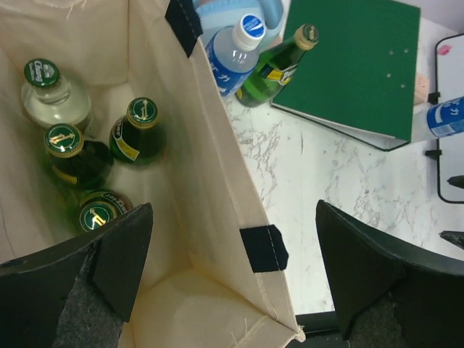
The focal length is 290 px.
Suppose I flip the picture like a mirror. Where does the green-capped bottle located at (138, 137) land relative to the green bottle located at (278, 63): left or right? right
If this photo were printed on clear film and viewed from the front, would the green bottle located at (278, 63) be on the left or right of the green-capped bottle located at (138, 137)? right
To drag the gold cap located at (307, 34) away from the centre of the photo, which way should it be pulled, left or right? right
In OpenGL-style texture coordinates with v = 0 at the bottom of the image, which has the smaller v, the gold cap located at (307, 34) or the green-capped bottle located at (138, 137)? the green-capped bottle
Would pushing the gold cap located at (307, 34) toward the gripper mean moving it rightward in the camera's view? no
